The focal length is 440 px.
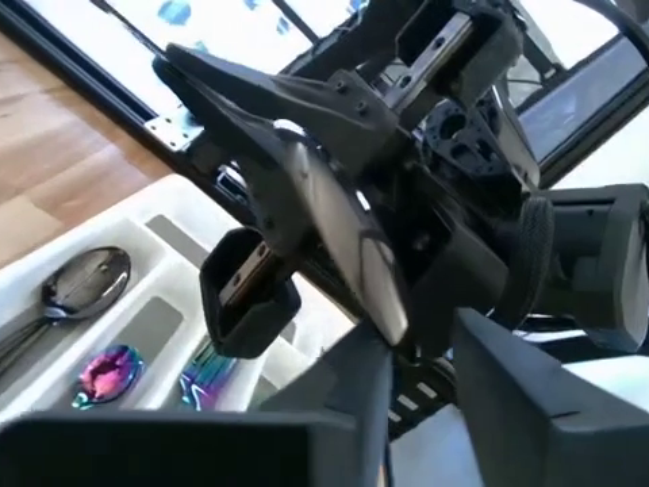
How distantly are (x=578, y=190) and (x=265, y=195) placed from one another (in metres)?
0.160

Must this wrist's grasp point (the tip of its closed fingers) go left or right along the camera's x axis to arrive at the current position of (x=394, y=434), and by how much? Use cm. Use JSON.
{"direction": "right", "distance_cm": 10.8}

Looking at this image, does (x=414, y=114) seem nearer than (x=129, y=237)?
Yes

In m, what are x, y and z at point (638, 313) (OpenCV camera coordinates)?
(0.148, 0.033, 0.190)

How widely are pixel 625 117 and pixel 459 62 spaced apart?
550 millimetres

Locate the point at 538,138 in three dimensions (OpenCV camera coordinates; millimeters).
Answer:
(332, -163, 647)

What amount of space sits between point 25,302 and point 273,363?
0.718ft

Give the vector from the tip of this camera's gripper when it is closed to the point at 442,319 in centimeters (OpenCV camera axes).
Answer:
(2.4, 0.9, 5.6)

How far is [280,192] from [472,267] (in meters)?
0.081

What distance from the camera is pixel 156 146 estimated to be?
0.610 m

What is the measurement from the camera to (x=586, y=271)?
0.601ft

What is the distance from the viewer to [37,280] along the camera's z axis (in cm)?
32.5

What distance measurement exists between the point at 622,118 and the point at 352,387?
2.221ft

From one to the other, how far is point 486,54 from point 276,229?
0.353ft

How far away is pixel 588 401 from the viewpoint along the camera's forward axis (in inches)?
2.23

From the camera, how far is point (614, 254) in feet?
0.578

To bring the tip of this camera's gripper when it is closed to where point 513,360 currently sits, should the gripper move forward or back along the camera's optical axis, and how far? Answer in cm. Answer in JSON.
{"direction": "back", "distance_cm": 3.7}

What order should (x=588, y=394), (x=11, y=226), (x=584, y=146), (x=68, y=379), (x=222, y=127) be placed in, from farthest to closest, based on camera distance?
(x=584, y=146) → (x=11, y=226) → (x=68, y=379) → (x=222, y=127) → (x=588, y=394)

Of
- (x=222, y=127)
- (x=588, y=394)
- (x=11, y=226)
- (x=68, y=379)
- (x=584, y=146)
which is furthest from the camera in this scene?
(x=584, y=146)

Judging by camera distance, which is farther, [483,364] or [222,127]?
[222,127]

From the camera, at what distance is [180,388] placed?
1.207 ft

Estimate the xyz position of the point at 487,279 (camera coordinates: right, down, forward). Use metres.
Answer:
(0.063, 0.014, 0.163)

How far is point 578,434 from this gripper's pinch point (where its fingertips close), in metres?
0.061

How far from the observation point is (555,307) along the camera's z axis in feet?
0.639

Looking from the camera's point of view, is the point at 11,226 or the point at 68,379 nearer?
the point at 68,379

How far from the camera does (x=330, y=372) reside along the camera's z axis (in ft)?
0.226

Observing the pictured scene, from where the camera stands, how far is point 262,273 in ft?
0.699
